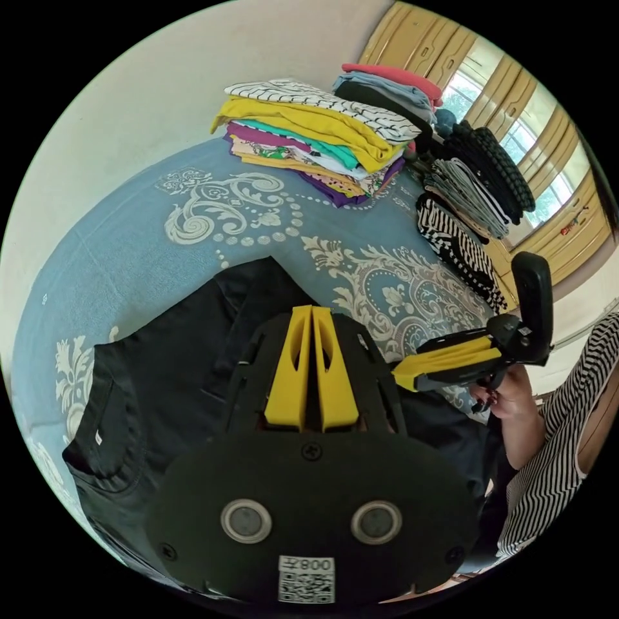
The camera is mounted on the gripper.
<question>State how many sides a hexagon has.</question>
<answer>A hexagon has six sides.</answer>
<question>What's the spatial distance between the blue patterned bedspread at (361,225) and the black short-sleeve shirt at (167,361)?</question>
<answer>0.413 metres.</answer>
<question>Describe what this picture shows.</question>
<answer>A fisheye view shows two grippers, one of them held by a person in stripes, over a dark garment laid on a patterned bed with stacks of folded clothes behind it.</answer>
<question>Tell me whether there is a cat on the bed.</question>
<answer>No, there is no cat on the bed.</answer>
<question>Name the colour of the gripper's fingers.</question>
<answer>Yellow</answer>
